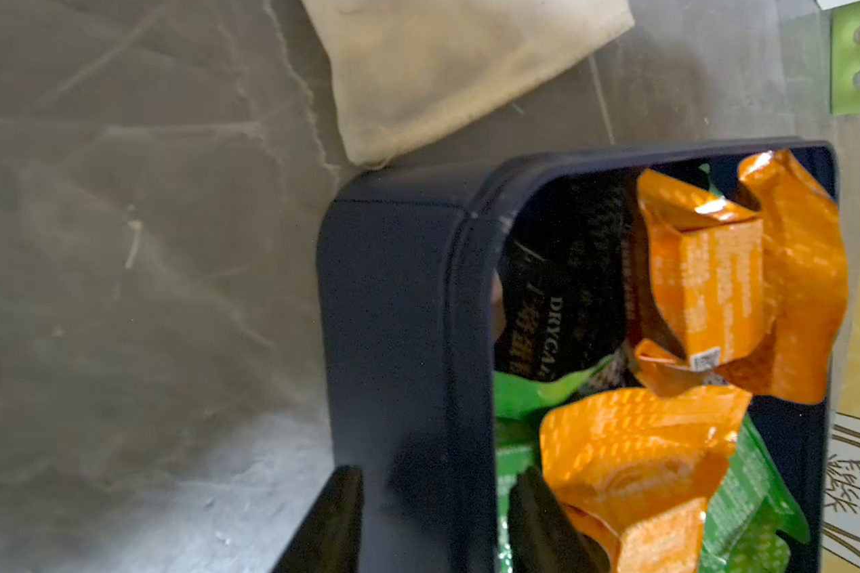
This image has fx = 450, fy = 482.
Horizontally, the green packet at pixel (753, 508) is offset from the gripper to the right.
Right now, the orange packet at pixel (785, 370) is 10.2 cm from the gripper tips.
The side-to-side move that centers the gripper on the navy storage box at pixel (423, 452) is 0.1 cm left.
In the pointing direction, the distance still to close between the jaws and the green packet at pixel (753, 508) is 3.7 cm.
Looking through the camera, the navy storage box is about 8.1 cm away.
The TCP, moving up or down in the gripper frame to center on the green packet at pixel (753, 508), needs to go 6.1 cm down.
